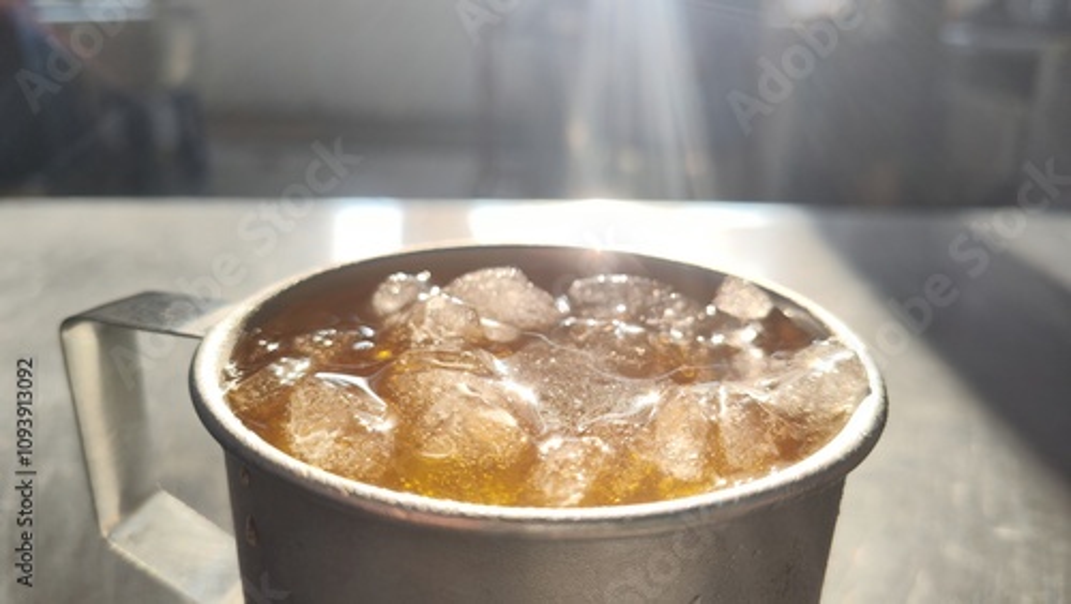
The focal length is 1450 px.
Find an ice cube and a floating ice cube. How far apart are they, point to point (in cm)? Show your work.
Ice cube: at (459, 384), depth ≈ 19.9 cm
Floating ice cube: at (577, 386), depth ≈ 20.4 cm
Gap across the image ≈ 1.6 cm
Depth gap = 20.4 − 19.9 = 0.5 cm
Total distance = √(gap across the image² + depth gap²) = √(1.6² + 0.5²) = 1.7 cm
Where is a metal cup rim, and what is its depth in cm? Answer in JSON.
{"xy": [506, 515], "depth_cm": 16.1}
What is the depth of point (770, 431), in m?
0.194
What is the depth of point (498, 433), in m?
0.189
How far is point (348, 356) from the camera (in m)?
0.215
